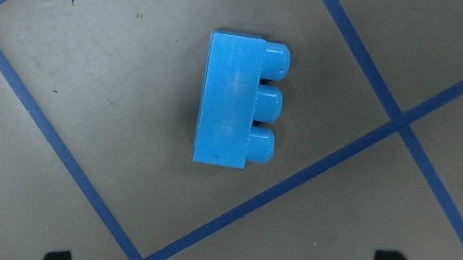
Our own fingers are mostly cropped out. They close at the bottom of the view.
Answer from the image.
Find the distance between the blue block at pixel column 243, row 61 and the camera. Give it in m. Leave out the unit. -> 0.344
Is the blue block at pixel column 243, row 61 on the gripper's line, within 0.03 m? Yes or no? -> No.
